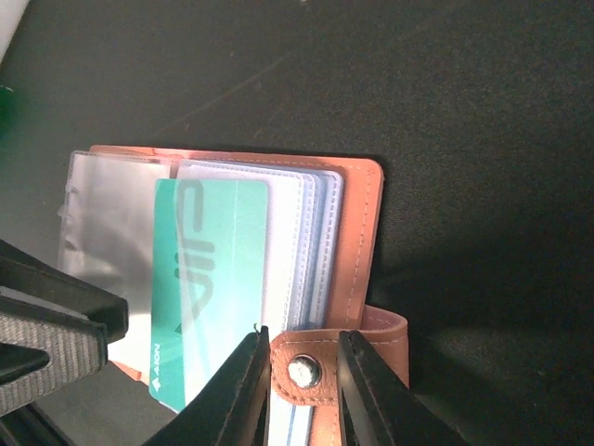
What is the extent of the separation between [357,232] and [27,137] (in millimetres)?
257

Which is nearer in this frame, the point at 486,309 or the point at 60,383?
the point at 486,309

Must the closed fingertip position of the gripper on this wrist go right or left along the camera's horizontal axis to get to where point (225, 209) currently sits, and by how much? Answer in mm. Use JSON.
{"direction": "left", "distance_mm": 25}

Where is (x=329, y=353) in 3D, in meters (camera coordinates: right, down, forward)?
(0.010, 0.035, 0.098)

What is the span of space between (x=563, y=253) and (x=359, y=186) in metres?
0.050

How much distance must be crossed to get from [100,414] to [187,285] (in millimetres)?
124

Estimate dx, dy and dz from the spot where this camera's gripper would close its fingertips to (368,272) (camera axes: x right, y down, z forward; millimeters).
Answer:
(18, -20, 5)

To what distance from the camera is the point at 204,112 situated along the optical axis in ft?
0.471

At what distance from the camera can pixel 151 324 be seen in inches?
5.61

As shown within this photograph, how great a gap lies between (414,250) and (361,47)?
0.060 metres

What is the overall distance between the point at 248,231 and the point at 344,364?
1.95 inches

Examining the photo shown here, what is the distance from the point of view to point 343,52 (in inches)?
4.26

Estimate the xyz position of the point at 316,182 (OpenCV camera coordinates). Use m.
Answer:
(0.007, -0.012, 0.104)

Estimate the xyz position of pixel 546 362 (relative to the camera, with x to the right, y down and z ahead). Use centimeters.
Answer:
(5.6, 3.1, 8.0)

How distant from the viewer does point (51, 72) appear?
0.225 m

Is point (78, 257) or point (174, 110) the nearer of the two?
point (174, 110)

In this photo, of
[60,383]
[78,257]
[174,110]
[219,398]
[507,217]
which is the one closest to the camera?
[219,398]

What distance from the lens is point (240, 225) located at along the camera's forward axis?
0.375 feet

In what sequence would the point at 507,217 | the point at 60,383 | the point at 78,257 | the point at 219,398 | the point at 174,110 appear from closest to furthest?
the point at 219,398
the point at 507,217
the point at 60,383
the point at 174,110
the point at 78,257

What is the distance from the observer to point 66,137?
214 millimetres

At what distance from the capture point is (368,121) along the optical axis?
4.08 inches

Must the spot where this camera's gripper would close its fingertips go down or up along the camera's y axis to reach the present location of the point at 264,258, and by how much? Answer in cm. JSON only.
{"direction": "up", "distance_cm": 2.3}

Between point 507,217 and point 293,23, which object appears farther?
point 293,23

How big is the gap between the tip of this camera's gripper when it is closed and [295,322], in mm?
12

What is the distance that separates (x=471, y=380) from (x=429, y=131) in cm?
6.3

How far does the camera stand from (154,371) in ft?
0.463

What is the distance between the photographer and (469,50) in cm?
8.8
